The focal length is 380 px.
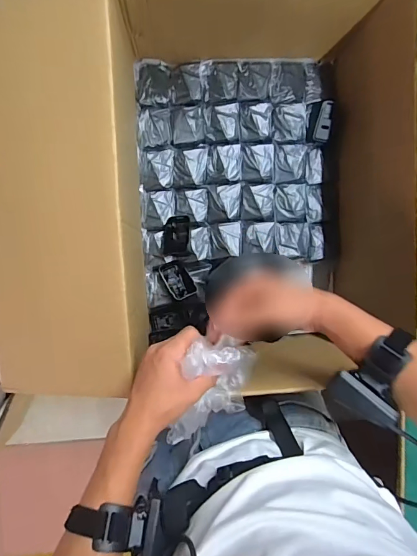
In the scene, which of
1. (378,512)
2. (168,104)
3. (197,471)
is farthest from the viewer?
(168,104)

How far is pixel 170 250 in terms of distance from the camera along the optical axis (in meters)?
0.679

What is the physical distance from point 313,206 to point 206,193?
196 millimetres

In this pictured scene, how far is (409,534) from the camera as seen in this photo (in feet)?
1.091

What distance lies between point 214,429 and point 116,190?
0.336 m

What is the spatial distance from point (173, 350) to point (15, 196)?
292mm

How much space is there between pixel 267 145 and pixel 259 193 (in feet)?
0.272

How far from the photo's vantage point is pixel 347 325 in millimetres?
399

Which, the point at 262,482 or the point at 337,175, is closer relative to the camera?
the point at 262,482

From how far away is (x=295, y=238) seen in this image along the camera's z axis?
0.694m

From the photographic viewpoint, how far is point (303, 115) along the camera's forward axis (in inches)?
26.28

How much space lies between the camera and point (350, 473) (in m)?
0.393

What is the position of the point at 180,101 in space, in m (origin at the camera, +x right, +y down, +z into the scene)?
(-0.049, -0.305, 0.656)

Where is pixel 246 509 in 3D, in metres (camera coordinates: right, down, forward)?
(0.033, 0.201, 0.329)

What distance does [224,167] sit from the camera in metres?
0.671

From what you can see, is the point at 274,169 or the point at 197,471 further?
the point at 274,169

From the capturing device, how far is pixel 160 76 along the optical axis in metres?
0.651

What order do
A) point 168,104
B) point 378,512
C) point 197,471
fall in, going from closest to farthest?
point 378,512, point 197,471, point 168,104

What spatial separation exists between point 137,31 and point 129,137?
0.149 metres

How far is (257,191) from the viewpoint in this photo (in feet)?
2.249

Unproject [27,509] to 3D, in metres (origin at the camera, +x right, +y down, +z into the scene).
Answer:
(-0.595, 0.759, 1.248)

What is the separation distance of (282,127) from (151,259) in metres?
0.326

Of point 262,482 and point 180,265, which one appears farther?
point 180,265
